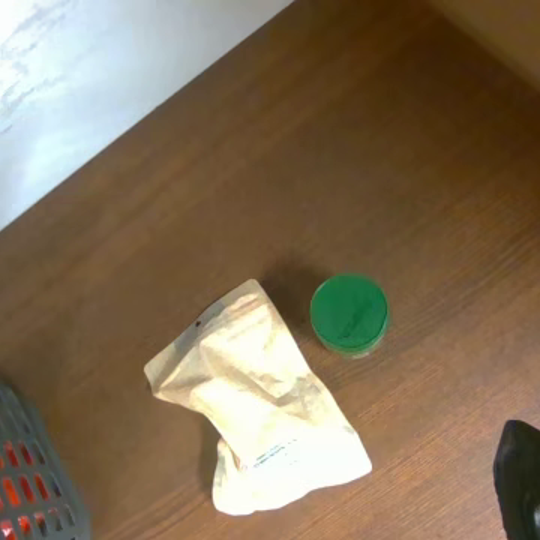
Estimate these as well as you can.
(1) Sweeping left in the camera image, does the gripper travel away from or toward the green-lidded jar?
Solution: Away from.
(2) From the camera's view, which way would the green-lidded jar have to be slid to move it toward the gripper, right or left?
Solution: Left.
